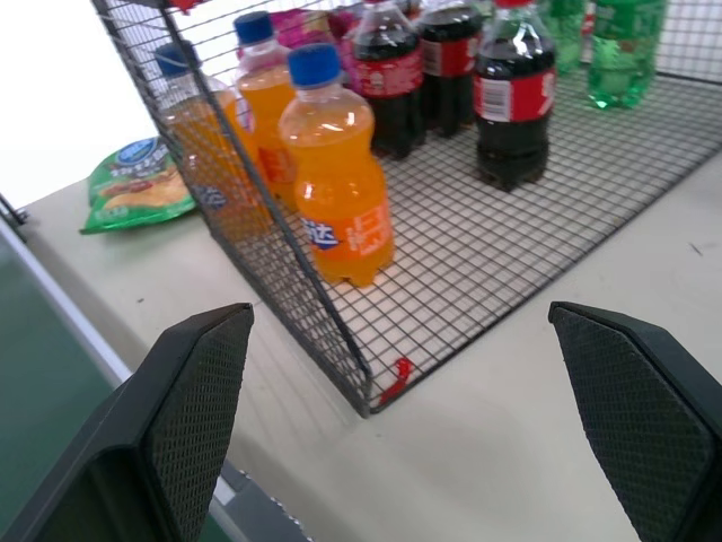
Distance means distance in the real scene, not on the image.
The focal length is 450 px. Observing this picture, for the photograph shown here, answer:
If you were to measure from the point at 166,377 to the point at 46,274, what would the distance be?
0.30 m

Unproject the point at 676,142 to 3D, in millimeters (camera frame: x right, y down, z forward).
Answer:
(277, -117, 382)

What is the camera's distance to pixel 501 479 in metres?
0.21

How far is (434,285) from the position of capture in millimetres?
313

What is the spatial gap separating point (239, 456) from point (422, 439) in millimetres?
102

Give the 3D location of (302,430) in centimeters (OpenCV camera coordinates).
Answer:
(-3.3, 8.8, 25.0)

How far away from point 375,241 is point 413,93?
0.556ft

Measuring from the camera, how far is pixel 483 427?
0.762 ft

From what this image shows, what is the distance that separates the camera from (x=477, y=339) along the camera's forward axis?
0.27 metres

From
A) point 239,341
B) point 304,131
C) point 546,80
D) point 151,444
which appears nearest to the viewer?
point 151,444

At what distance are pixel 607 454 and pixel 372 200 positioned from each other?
21.9 cm

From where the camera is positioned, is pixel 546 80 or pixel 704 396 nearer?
pixel 704 396

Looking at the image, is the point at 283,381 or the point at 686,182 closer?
the point at 283,381

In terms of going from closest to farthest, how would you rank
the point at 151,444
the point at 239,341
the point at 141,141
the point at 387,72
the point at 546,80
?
1. the point at 151,444
2. the point at 239,341
3. the point at 546,80
4. the point at 387,72
5. the point at 141,141

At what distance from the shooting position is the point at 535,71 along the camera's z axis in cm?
30.7

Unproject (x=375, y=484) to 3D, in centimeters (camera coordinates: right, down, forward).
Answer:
(0.7, 10.6, 22.1)

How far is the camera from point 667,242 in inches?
11.80

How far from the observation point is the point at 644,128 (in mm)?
407

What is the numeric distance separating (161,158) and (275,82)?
0.21 m

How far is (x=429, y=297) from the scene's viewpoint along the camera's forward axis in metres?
0.31

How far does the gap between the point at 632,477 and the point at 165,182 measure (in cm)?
46.0

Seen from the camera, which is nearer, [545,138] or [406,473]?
[406,473]

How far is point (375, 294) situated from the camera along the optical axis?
319 mm
